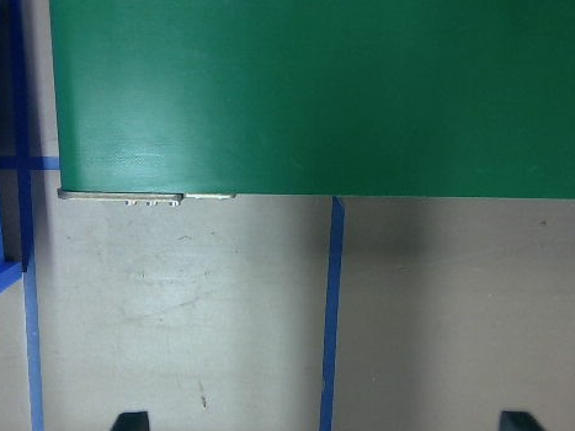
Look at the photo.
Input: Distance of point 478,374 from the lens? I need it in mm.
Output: I'd estimate 471 mm.
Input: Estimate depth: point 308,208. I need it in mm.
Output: About 441 mm from the camera.
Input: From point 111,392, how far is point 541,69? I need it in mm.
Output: Around 401 mm, point to point.
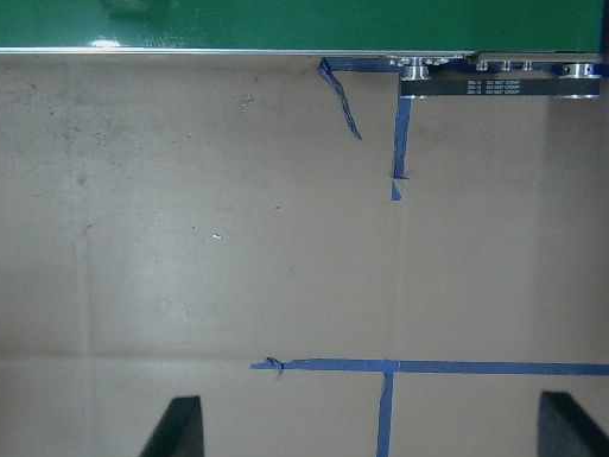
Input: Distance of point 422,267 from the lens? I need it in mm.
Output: I'd estimate 438 mm.
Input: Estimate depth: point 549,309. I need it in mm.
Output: About 442 mm from the camera.
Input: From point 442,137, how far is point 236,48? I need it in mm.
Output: Around 171 mm, point to point.
